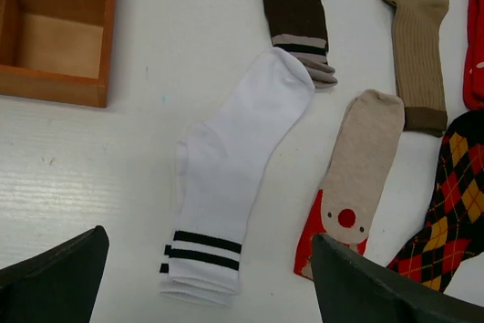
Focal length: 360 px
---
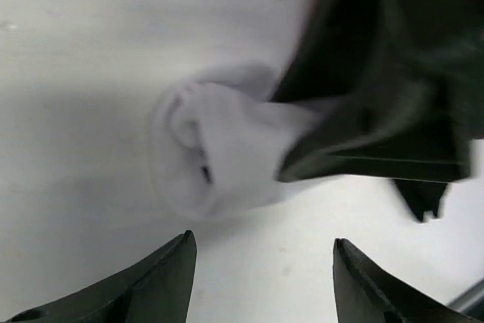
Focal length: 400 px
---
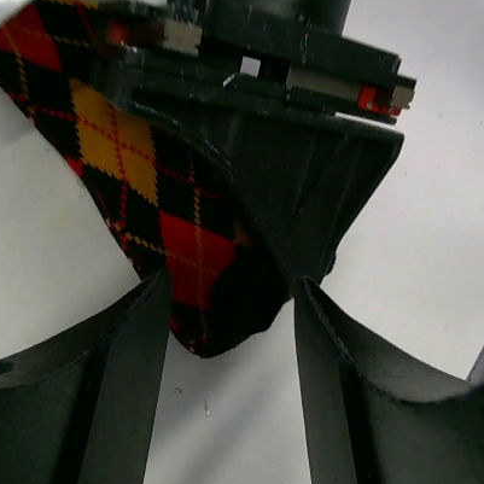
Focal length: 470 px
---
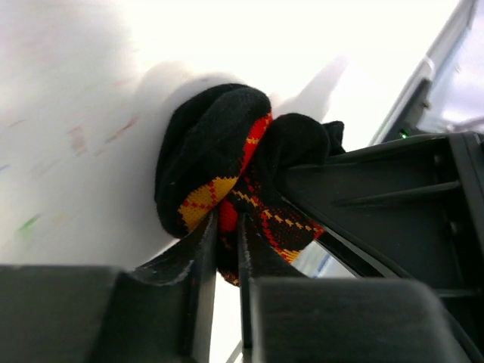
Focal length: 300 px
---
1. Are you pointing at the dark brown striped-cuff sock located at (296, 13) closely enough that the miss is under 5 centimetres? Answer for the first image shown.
No.
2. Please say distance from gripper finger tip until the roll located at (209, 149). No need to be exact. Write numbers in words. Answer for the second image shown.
Four centimetres.
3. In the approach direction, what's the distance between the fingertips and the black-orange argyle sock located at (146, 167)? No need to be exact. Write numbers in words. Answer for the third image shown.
Seven centimetres.
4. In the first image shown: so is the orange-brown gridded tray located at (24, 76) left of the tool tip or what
Yes.
